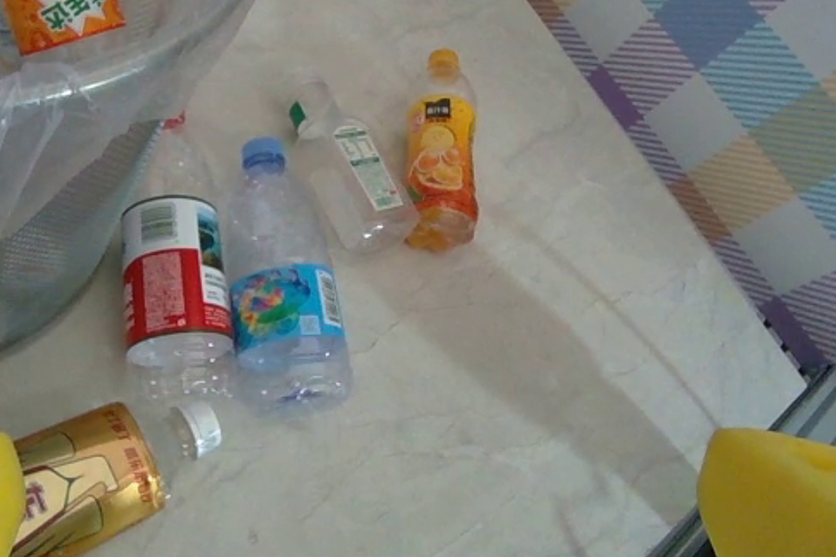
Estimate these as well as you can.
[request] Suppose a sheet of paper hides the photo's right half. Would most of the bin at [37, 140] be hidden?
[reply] No
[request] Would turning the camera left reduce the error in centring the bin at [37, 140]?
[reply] Yes
